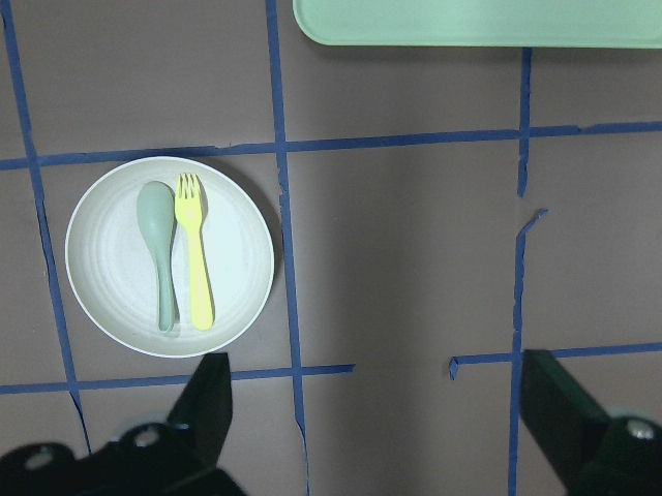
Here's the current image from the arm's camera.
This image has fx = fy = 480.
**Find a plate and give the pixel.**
(x=239, y=257)

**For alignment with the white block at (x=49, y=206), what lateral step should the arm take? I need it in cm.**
no white block in view

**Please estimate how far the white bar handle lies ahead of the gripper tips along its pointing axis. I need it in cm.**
can't see any white bar handle

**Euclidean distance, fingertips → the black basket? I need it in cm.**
black basket not found

